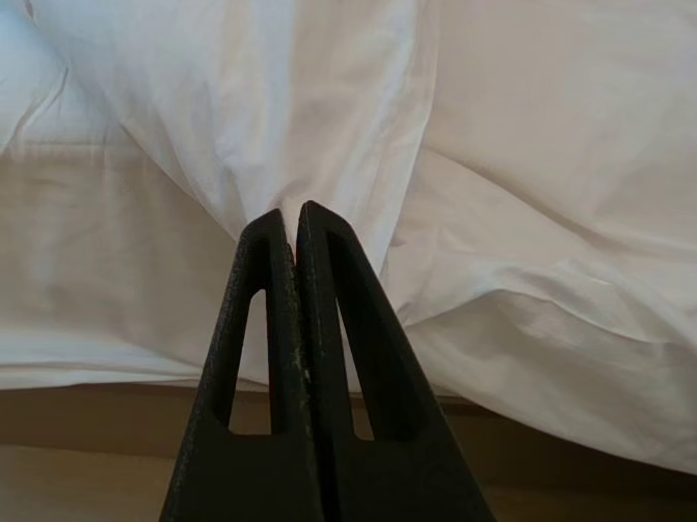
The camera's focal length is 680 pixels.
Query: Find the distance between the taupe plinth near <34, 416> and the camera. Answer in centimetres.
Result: 75
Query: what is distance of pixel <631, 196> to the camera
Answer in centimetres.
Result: 38
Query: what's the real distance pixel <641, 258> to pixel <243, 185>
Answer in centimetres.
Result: 20
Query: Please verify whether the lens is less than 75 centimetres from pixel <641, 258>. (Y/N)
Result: Y
